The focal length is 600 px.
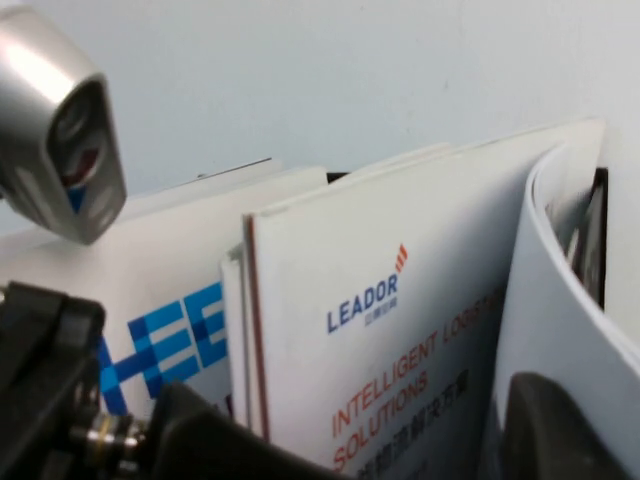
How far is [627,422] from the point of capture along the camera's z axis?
92 mm

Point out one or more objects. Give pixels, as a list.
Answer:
- curved white sheet (560, 301)

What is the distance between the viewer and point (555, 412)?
0.095 meters

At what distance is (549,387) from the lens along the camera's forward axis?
104mm

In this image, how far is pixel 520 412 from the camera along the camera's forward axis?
0.338 ft

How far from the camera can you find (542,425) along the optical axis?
0.301 ft
